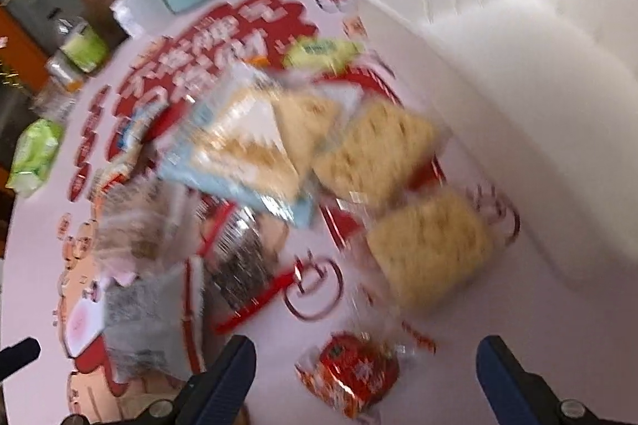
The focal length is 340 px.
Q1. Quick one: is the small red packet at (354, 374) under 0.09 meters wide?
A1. Yep

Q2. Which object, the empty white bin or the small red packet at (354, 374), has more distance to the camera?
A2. The empty white bin

